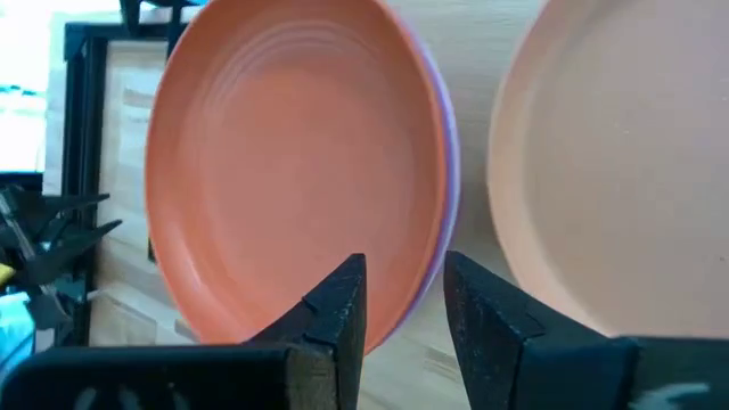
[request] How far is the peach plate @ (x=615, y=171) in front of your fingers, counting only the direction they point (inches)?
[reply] Approx. 1.8 inches.
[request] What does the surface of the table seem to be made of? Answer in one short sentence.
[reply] It seems to be made of light wood.
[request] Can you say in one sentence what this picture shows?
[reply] A black gripper is over a table with an orange plate on top of a pale purple one, and a pale peach plate to the right.
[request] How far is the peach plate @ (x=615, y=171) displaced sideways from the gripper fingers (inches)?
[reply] 3.4 inches right.
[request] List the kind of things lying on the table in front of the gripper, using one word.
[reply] Plates
